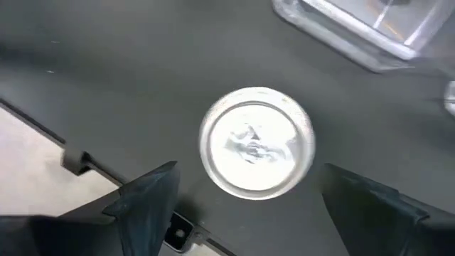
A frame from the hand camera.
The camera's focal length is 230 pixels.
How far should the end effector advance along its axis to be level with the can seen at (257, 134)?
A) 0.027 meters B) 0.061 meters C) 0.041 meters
A)
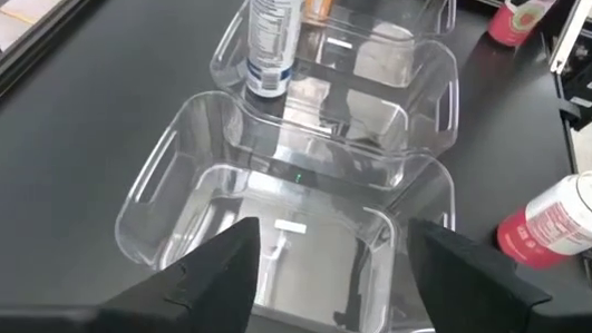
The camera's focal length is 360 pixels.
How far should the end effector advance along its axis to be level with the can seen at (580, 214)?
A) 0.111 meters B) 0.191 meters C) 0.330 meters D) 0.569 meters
B)
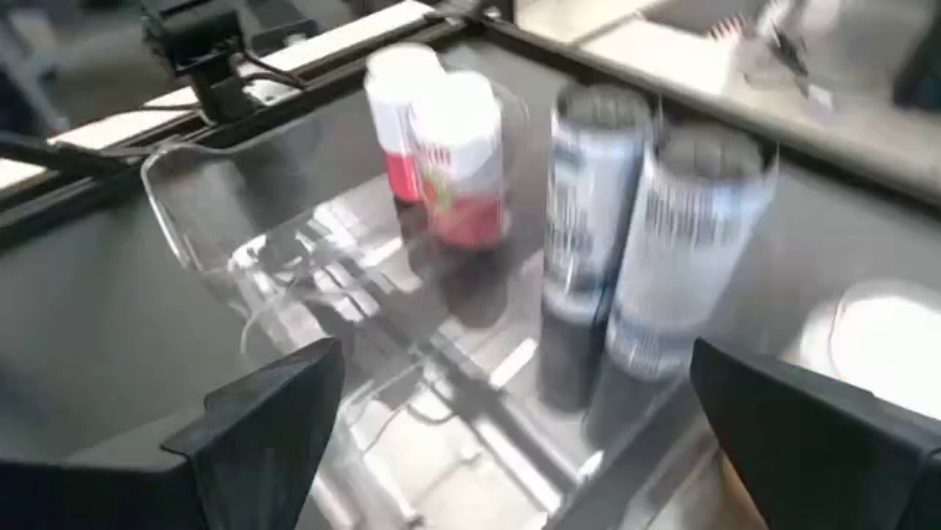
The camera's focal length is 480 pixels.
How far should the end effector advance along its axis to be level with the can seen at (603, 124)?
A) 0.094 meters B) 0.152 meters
B)
